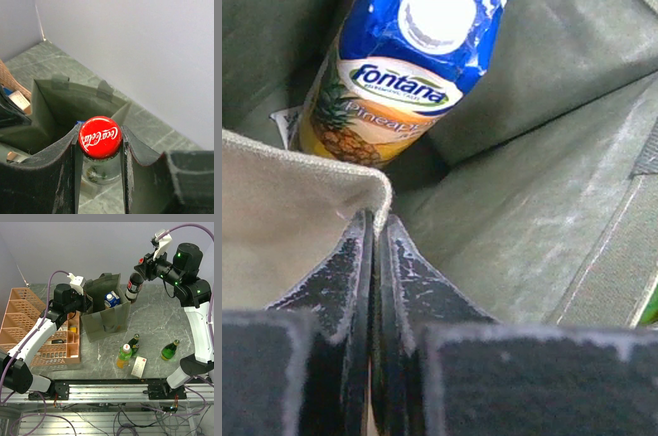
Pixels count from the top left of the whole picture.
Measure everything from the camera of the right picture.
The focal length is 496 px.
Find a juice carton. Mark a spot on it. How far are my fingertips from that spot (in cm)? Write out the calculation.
Where the fingertips would meet: at (387, 225), depth ≈ 14.9 cm
Juice carton: at (405, 47), depth ≈ 21.8 cm
Ahead = object depth − fingertip depth = 21.8 − 14.9 = 6.9 cm
Right of the fingertips ≈ 0.8 cm
Down from the fingertips ≈ -7.0 cm
Total distance = √(ahead² + right² + down²) = √(6.9² + 0.8² + (-7.0)²) = 9.9 cm
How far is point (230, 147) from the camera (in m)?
0.125
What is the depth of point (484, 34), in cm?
22.7
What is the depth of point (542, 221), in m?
0.225
